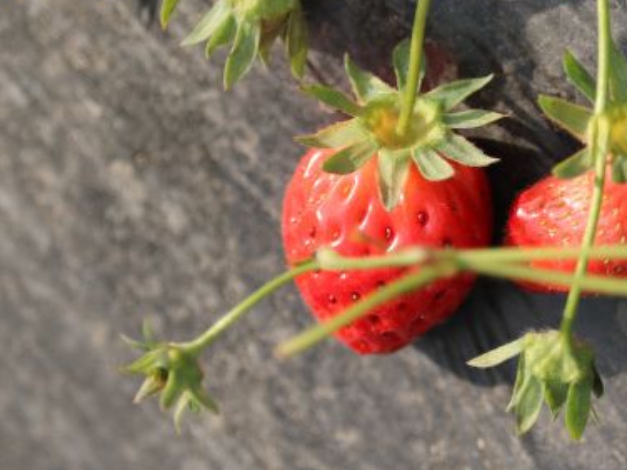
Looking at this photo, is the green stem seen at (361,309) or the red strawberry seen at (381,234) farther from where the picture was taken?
the red strawberry

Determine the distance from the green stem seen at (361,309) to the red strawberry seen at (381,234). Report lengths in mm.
about 76 mm

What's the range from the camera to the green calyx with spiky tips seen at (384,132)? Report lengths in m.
about 0.32 m

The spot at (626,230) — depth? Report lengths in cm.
about 31 cm

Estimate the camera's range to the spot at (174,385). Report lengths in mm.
about 321 mm

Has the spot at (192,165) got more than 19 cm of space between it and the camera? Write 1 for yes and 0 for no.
1

